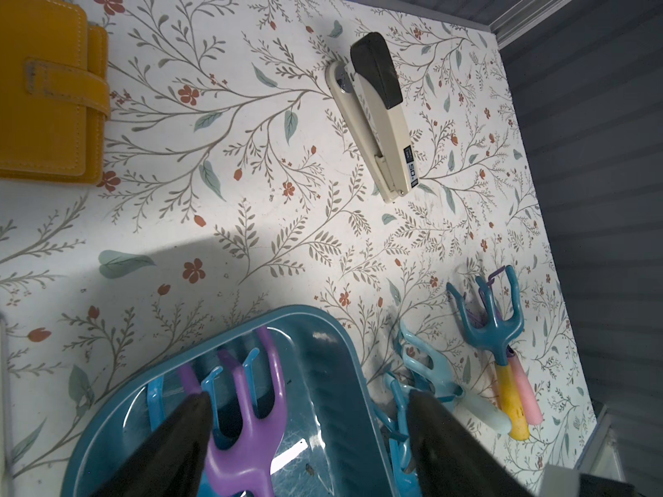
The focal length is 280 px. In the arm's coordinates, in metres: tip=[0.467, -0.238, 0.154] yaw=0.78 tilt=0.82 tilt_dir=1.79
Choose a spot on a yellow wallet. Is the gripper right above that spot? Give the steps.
Yellow wallet: at (14, 97)
Spot straight below the gripper: (221, 354)
Gap right in the image ≈ -0.125 m
Gap up in the image ≈ 0.140 m
Image right, in the arm's axes = (cos(yaw), sin(yaw)) = (cos(0.78), sin(0.78)) = (0.711, 0.703)
Image up, in the arm's axes = (-sin(yaw), cos(yaw)) = (-0.703, 0.711)
Move = gap right · image right + gap up · image up = -0.125 · (0.711, 0.703) + 0.140 · (-0.703, 0.711) = (-0.187, 0.012) m
New position = tip + move = (0.467, -0.238) + (-0.187, 0.012) = (0.280, -0.226) m
Length of the move = √((-0.187)² + 0.012²) = 0.187 m
Lined up (within 0.02 m)? 0.187 ≥ 0.02, so no
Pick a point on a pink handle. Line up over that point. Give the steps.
Pink handle: at (531, 408)
Spot straight below the gripper: (221, 354)
Gap right in the image ≈ 0.404 m
Gap up in the image ≈ -0.093 m
Image right, in the arm's axes = (cos(yaw), sin(yaw)) = (cos(0.78), sin(0.78)) = (0.711, 0.703)
Image up, in the arm's axes = (-sin(yaw), cos(yaw)) = (-0.703, 0.711)
Move = gap right · image right + gap up · image up = 0.404 · (0.711, 0.703) + (-0.093) · (-0.703, 0.711) = (0.353, 0.218) m
New position = tip + move = (0.467, -0.238) + (0.353, 0.218) = (0.820, -0.020) m
Length of the move = √(0.353² + 0.218²) = 0.415 m
Already lined up (within 0.02 m)? 0.415 ≥ 0.02, so no
